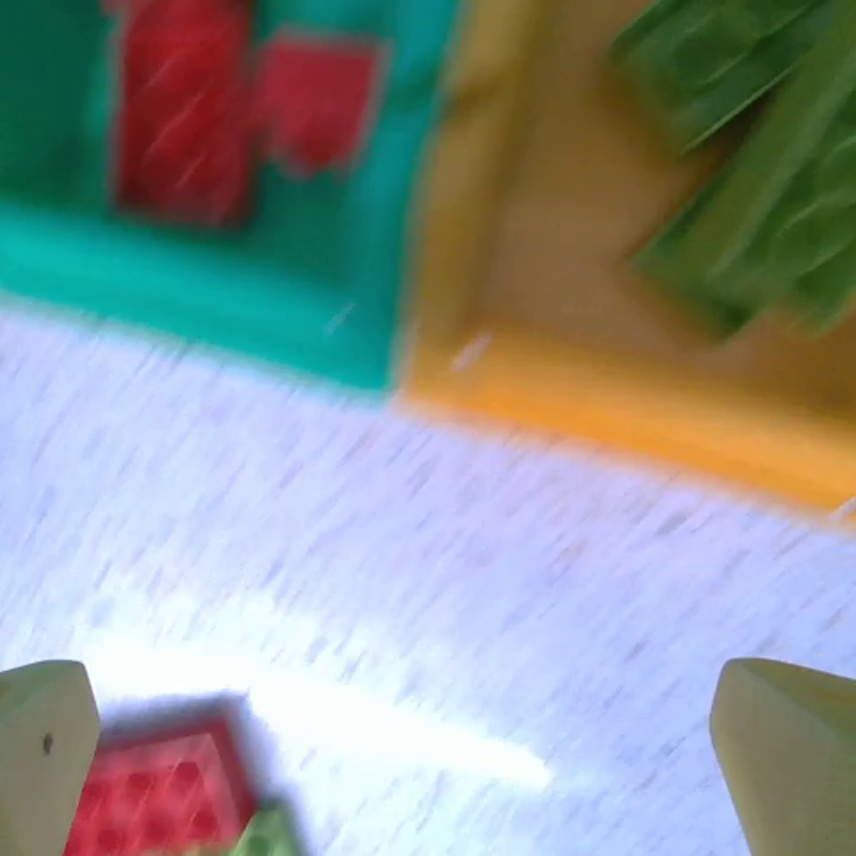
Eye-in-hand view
How far is the green bin at (193,286) beyond where the jaws currently end, along the gripper axis? Answer: 8.9 centimetres
Does the yellow bin at (657,419) sit on the left-hand side of the gripper in this picture? Answer: No
What lateral offset do the fingertips have to make up to be aligned with the green bin at (193,286)? Answer: Left by 4.7 centimetres
How far forward until the jaws are level with the yellow bin at (657,419)? Answer: 6.8 centimetres
